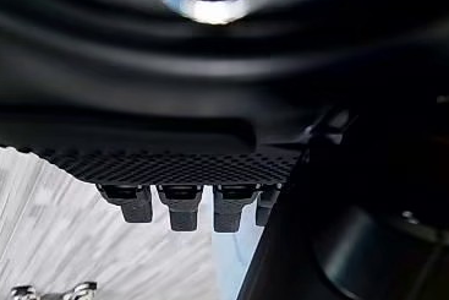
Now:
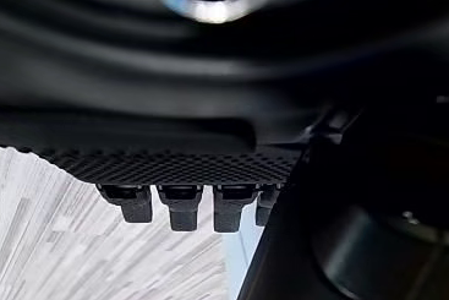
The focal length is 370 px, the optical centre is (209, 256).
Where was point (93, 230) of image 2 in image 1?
[76, 203]
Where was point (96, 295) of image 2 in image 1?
[83, 273]
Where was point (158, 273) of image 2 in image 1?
[145, 248]
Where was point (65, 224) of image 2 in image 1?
[46, 197]
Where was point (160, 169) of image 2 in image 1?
on the gripper
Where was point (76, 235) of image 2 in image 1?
[59, 209]
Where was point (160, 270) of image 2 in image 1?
[147, 244]
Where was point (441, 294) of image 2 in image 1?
on the gripper
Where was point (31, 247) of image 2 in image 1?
[13, 224]
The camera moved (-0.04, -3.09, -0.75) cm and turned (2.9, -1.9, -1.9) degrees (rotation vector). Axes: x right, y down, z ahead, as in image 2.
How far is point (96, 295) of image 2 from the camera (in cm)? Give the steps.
In image 1: (83, 273)
Lens distortion: small
With the camera's turn undone = (83, 273) rotated by (-2.9, 1.9, 1.9) degrees = (95, 288)
Disparity in y = 288 − 295 = -7 px, too small to triangulate
Depth by eye ≈ 159.4 cm
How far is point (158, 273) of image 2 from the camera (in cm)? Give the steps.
In image 1: (145, 248)
Lens distortion: small
With the camera's turn undone = (145, 248) rotated by (-2.9, 1.9, 1.9) degrees = (158, 265)
Disparity in y = 265 − 273 = -8 px, too small to triangulate
Depth by eye ≈ 146.4 cm
